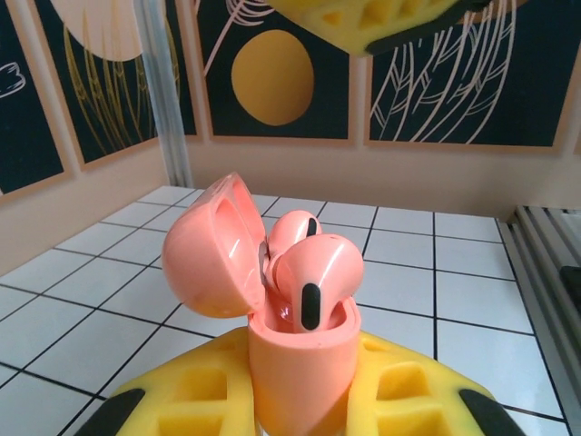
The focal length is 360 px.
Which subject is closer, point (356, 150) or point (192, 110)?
point (356, 150)

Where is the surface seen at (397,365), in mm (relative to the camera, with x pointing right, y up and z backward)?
(21, -28, -69)

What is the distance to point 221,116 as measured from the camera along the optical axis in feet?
2.590

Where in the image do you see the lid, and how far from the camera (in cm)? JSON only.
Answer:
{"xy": [211, 246], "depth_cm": 5.9}

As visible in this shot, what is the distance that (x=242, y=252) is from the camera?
2.71 inches

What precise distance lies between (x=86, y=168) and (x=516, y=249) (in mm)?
742

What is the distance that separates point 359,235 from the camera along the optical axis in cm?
58.8

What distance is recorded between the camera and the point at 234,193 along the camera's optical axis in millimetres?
83

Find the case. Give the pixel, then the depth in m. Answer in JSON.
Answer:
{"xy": [300, 363], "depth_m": 0.059}

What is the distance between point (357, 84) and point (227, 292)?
2.224ft

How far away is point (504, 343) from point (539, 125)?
41.6cm

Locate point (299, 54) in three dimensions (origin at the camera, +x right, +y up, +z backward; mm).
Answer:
(20, 316, -681)

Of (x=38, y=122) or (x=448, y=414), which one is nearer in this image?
(x=448, y=414)

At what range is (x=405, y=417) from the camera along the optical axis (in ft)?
0.183

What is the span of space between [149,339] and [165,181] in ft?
1.742

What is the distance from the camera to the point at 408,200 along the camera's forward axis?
72.4cm

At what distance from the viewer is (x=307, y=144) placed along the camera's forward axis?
0.750 metres

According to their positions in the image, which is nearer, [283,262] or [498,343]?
[283,262]

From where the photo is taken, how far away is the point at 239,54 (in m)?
0.719
